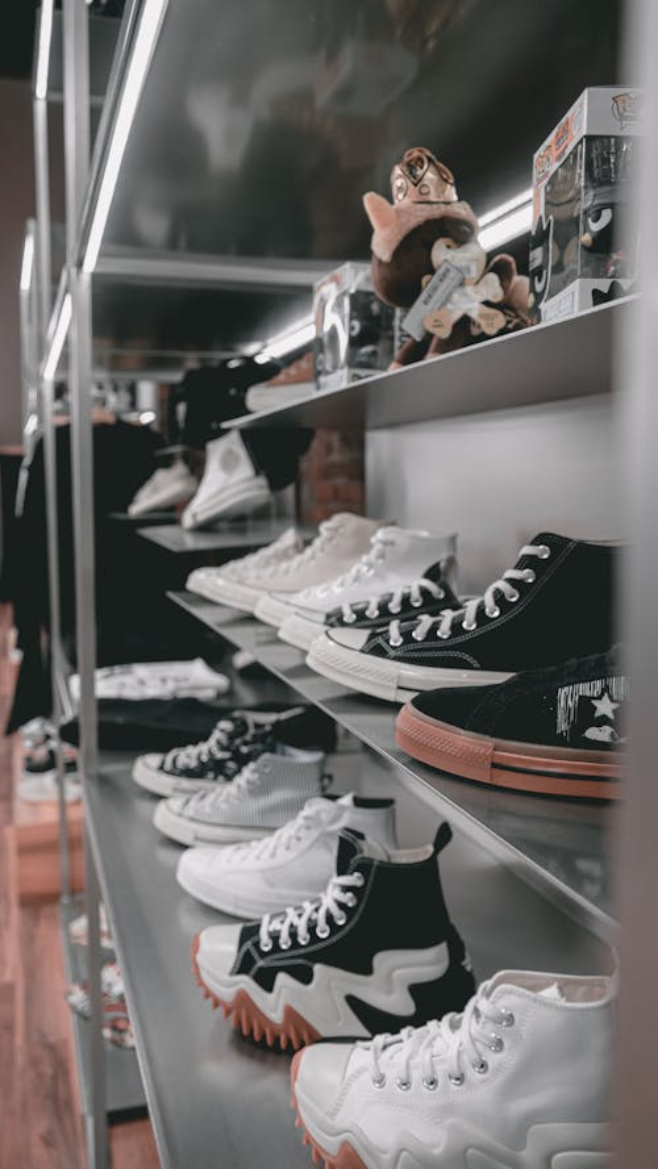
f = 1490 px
Identify the one closer to the camera: the platform sole sneaker located at [313, 997] or the funko pop box located at [584, 205]. Answer: The funko pop box is closest.
Identify the one closer to the camera: the white high-top sneaker located at [284, 859] or the plush teddy bear located at [434, 250]. Answer: The plush teddy bear is closest.
Identify the one closer to the camera: point [207, 869] or the black high-top sneaker located at [486, 627]. Answer: The black high-top sneaker located at [486, 627] is closest.
